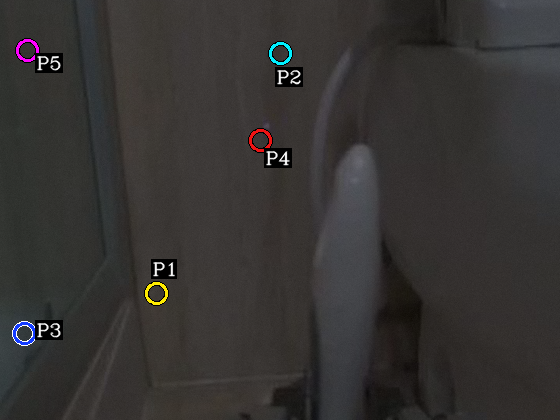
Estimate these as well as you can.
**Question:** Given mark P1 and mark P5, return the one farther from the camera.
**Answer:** mark P1

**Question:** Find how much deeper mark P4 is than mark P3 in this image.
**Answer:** 183 mm

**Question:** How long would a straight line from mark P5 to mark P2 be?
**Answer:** 309 mm

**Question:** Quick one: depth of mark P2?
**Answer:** 711 mm

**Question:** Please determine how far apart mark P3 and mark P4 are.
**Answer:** 346 mm

